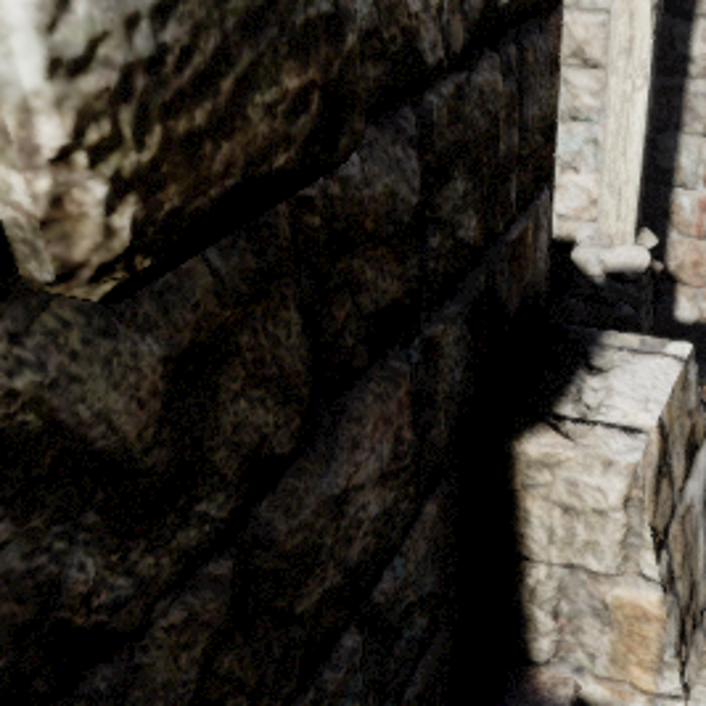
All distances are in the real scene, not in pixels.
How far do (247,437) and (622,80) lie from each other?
5.15 m

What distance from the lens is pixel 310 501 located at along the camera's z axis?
154 centimetres

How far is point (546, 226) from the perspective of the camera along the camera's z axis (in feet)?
9.03

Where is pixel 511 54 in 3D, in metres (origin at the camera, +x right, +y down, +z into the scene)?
(0.41, -0.71, 2.18)

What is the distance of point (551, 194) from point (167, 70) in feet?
6.48

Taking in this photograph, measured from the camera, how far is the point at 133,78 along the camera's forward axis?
93 cm

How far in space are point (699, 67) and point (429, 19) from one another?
18.8 ft

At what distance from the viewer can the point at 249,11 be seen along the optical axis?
108 cm

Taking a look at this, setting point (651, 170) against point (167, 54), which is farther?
point (651, 170)

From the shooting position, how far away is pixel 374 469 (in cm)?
177

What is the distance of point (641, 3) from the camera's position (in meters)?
5.47

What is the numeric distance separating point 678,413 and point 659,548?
469 millimetres

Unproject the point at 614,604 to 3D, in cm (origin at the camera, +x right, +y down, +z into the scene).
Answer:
(82, 78, 245)

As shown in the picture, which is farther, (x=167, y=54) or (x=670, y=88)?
(x=670, y=88)

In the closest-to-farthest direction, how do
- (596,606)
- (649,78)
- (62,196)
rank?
(62,196) → (596,606) → (649,78)

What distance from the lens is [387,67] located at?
158cm

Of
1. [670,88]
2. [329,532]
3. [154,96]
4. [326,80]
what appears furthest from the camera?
[670,88]

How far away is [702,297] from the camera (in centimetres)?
726

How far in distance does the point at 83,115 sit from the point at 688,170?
6895mm

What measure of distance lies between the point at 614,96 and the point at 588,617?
13.9 feet

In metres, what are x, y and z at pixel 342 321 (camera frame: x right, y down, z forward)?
(0.00, -0.04, 1.56)

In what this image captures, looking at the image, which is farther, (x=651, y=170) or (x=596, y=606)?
(x=651, y=170)

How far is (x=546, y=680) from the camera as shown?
2.68m
